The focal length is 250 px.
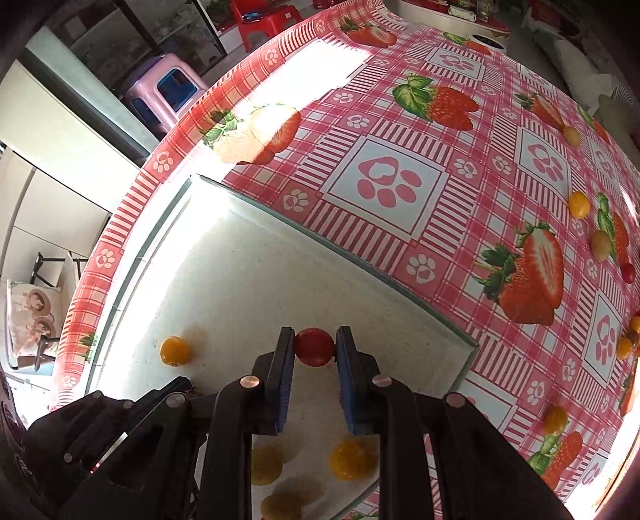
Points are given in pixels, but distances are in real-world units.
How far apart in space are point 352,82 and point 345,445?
0.306 meters

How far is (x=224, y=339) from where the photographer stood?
0.495ft

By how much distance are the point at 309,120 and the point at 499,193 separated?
172 millimetres

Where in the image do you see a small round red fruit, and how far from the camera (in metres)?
[314, 347], 0.116 metres

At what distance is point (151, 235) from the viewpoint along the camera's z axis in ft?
0.487

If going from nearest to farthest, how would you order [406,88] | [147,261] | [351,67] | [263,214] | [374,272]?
[374,272] < [263,214] < [147,261] < [406,88] < [351,67]

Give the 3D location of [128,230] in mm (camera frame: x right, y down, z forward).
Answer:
(-154, -36, 160)

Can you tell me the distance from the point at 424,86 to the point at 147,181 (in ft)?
0.904

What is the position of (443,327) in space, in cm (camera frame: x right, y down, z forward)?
(7.1, 3.0, 11.9)

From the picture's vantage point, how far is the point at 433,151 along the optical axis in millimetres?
160

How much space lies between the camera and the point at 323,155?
177 mm

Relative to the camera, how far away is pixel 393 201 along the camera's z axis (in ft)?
0.514

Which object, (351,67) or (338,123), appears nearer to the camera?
(338,123)

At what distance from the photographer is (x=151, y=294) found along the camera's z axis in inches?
6.69

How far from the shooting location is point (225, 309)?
15.6 centimetres

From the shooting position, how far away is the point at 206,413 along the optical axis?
0.067 metres

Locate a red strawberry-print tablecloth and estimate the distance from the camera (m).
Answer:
(400, 187), 0.158 m

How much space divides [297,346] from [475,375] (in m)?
0.111

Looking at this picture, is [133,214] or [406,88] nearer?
[133,214]
